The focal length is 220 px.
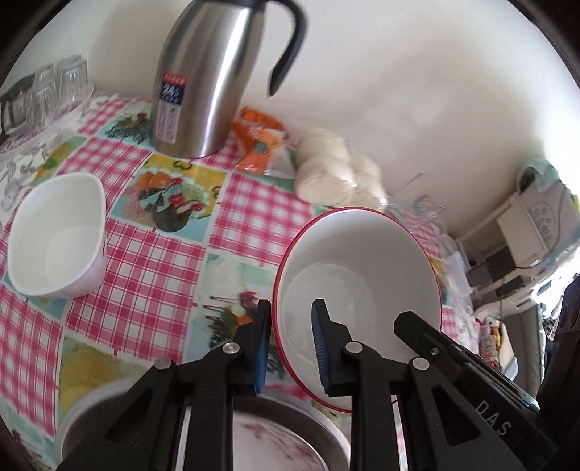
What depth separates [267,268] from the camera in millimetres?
238

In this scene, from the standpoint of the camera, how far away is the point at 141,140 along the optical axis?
243 millimetres

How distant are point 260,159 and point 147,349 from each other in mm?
254

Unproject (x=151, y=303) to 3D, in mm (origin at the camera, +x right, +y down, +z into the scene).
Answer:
(-123, 49, 167)

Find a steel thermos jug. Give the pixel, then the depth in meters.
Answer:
(203, 80), 0.178 meters

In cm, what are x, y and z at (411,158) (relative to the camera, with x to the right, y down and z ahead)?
(27.6, -20.6, 41.8)

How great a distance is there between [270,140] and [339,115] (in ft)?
0.574

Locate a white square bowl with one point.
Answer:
[54,236]

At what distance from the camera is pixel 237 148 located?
11.39 inches

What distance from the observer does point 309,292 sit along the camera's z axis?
156 millimetres

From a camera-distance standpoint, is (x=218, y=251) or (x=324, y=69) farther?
(x=324, y=69)

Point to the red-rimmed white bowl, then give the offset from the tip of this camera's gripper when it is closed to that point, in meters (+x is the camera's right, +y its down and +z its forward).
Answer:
(362, 275), offset (0.057, -0.014, 0.034)

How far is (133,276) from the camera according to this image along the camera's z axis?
0.555 ft

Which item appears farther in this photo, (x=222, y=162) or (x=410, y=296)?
(x=222, y=162)

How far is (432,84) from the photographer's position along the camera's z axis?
0.265m

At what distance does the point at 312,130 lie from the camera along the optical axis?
1.054 ft

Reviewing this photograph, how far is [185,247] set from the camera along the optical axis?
0.207m

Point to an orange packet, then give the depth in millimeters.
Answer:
[259, 141], 274 millimeters

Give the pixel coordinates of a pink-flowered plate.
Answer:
(276, 446)

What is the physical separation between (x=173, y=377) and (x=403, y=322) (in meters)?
0.131

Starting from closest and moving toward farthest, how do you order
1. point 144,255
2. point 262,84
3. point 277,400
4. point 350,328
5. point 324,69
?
point 277,400 → point 350,328 → point 144,255 → point 324,69 → point 262,84

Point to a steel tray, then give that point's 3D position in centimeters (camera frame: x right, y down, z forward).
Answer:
(318, 428), at (2.1, 13.0, 12.2)

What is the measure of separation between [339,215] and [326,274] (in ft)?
0.177
